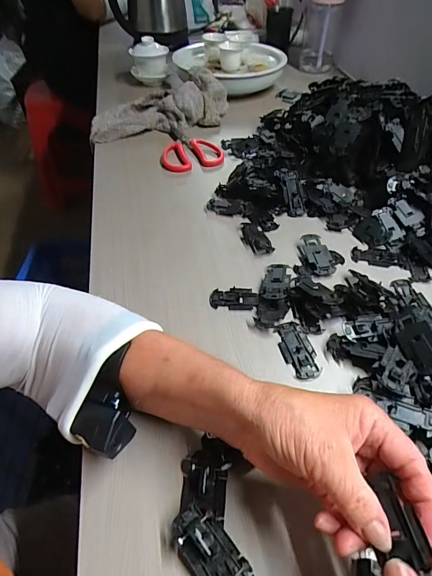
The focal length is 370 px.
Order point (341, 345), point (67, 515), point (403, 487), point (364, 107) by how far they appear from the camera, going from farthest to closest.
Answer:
point (364, 107), point (67, 515), point (341, 345), point (403, 487)

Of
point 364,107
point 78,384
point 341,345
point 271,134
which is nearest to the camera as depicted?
point 78,384

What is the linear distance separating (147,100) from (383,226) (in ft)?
1.595

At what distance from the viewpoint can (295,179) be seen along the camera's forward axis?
52.1 centimetres

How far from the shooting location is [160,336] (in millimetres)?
293

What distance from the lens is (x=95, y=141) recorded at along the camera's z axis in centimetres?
65.3

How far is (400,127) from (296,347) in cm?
35.6

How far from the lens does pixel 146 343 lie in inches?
11.26

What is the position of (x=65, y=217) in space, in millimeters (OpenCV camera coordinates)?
(-648, -303, 1588)

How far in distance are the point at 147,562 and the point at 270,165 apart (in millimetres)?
492

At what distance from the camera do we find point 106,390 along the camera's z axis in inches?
11.35

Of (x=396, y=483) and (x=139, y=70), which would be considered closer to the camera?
(x=396, y=483)

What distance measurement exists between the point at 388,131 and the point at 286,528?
1.604 feet

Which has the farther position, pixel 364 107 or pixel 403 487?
pixel 364 107

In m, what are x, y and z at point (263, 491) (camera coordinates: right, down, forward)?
(0.037, 0.157, 0.284)

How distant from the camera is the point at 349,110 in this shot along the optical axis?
512 millimetres

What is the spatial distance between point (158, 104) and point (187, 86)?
64mm

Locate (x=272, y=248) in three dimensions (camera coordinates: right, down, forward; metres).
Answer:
(0.071, -0.049, 0.459)

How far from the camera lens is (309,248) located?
45.6 centimetres

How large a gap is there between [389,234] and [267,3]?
0.949 meters

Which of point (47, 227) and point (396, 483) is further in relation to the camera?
point (47, 227)

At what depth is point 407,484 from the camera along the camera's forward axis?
0.727ft

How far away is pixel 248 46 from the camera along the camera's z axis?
0.777 m
